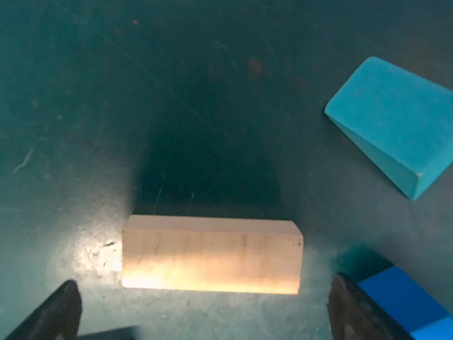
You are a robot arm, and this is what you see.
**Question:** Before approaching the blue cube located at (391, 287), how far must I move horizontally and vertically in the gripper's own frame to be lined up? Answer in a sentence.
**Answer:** Aligning the claw with the blue cube located at (391, 287) in the tool frame takes 8.5 centimeters to the right and 2.1 centimeters down.

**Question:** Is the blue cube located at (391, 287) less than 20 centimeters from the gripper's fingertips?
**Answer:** Yep.

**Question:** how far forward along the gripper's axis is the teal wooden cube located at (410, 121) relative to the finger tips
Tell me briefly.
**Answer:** Approx. 2.9 centimeters.

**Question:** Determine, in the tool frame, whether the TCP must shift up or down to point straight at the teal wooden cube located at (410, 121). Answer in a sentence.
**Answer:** In the gripper's frame, the vertical direction toward the teal wooden cube located at (410, 121) is up.

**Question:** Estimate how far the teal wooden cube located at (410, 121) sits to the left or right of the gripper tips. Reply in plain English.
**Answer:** 7.9 centimeters to the right to line up with the teal wooden cube located at (410, 121).

